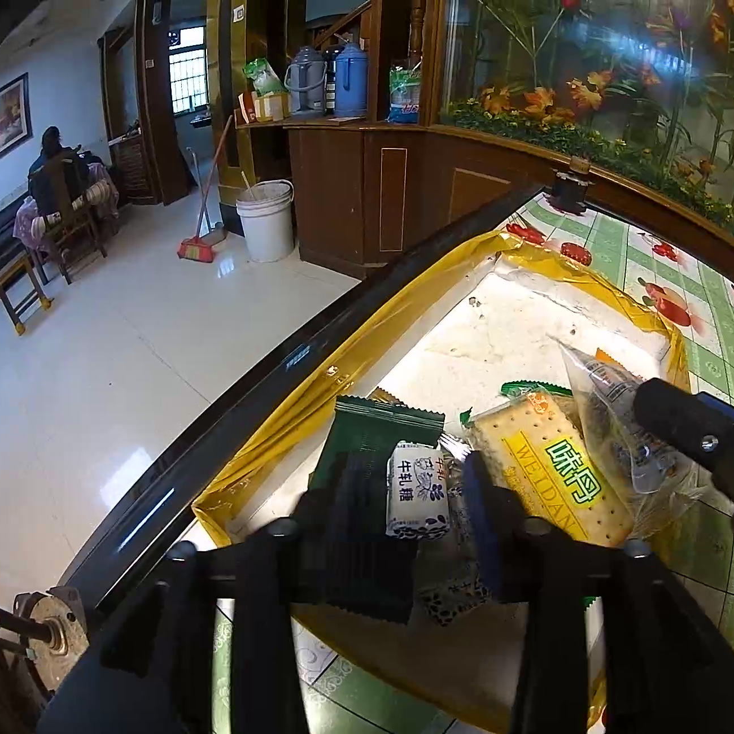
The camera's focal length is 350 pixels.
1. If the picture were rotated 90 degrees to the right, would the small white nougat candy seen at 417,492 sit above or below the yellow-labelled cracker packet seen at 550,463?
above
2. To slide the yellow-labelled cracker packet seen at 550,463 to the horizontal centre of the photo, which way should it move, right or left?
left
